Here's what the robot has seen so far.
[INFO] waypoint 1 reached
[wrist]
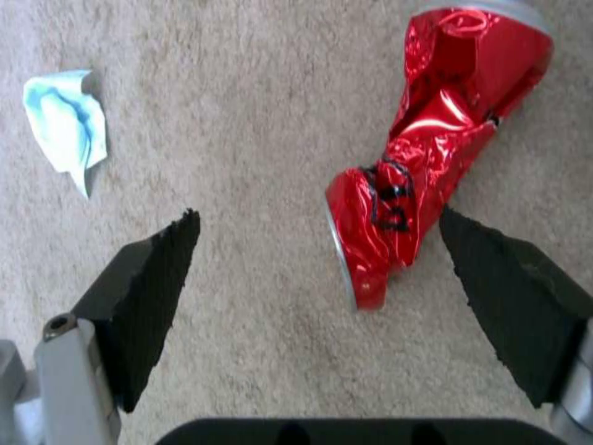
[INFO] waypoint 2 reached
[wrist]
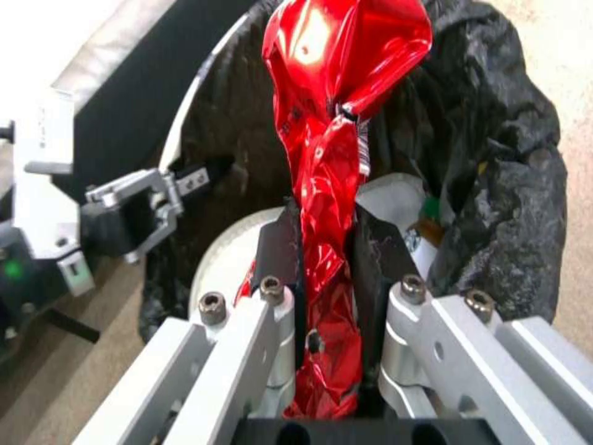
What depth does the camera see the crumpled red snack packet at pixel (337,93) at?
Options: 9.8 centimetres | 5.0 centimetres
9.8 centimetres
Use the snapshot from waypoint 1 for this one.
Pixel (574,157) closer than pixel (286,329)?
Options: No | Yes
Yes
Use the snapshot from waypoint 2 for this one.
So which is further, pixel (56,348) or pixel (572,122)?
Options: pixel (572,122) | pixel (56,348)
pixel (56,348)
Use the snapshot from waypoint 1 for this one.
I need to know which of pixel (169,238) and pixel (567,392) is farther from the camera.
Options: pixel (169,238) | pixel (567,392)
pixel (169,238)
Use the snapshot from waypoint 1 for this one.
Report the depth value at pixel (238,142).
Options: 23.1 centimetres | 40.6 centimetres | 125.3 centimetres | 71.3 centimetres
23.1 centimetres
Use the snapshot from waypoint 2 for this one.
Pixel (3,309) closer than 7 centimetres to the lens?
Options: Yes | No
No
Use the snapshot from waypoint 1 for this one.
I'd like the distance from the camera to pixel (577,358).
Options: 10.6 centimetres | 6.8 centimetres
6.8 centimetres
